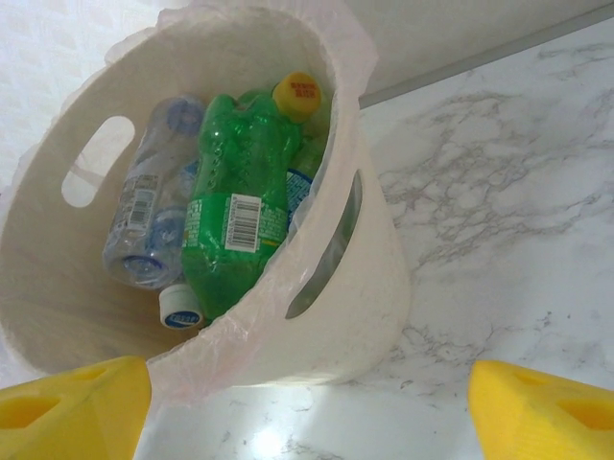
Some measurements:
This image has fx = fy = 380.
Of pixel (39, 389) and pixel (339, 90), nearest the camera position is pixel (39, 389).
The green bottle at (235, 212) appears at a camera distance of 21 cm.
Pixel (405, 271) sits 39 cm from the camera.
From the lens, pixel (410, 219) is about 47 cm away.
